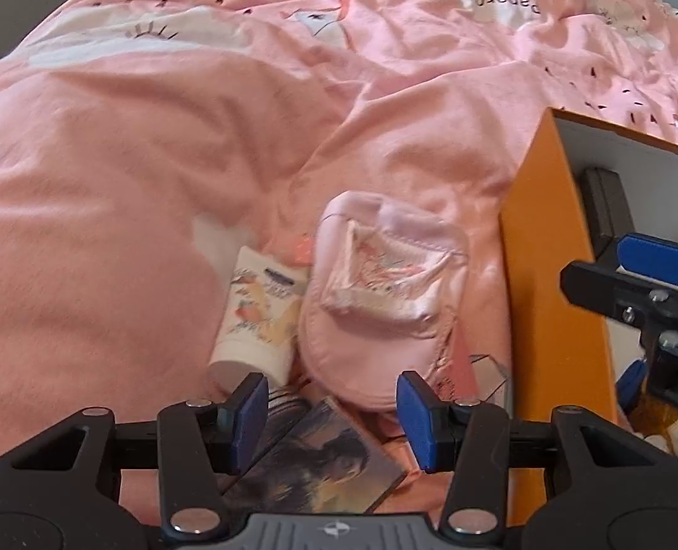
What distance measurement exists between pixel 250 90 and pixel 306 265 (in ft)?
0.442

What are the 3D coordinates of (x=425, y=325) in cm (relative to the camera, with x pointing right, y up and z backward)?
(4.5, -2.6, -24.2)

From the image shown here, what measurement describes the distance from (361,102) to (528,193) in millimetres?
150

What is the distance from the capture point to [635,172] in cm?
32.0

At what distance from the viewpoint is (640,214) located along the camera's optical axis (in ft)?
1.160

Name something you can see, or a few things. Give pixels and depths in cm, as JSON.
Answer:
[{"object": "white tube", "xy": [261, 320], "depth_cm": 25.2}, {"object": "orange box", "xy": [545, 253], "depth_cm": 27.2}, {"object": "pink fabric pouch", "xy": [384, 291], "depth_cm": 25.2}]

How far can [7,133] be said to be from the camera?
0.194 metres

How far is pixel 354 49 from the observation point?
1.471 ft

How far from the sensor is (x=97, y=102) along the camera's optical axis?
24.1cm

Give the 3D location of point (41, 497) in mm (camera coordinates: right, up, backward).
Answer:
(-46, -35, -57)

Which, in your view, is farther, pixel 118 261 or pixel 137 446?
pixel 118 261

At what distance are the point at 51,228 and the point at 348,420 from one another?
162 mm

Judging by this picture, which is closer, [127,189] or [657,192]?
[127,189]

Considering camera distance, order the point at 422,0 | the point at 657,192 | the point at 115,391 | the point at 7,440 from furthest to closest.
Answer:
the point at 422,0
the point at 657,192
the point at 115,391
the point at 7,440

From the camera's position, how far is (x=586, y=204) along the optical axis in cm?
31.0

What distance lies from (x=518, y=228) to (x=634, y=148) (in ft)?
0.385

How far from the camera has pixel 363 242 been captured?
0.861 feet

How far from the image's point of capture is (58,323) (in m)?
0.161
